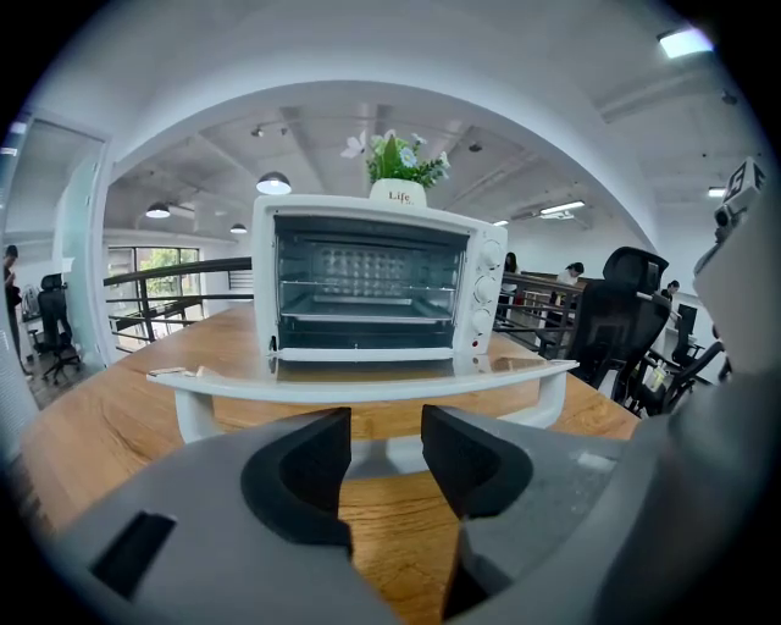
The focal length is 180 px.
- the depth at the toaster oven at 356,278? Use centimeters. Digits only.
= 50
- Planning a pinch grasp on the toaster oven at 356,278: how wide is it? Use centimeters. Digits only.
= 25
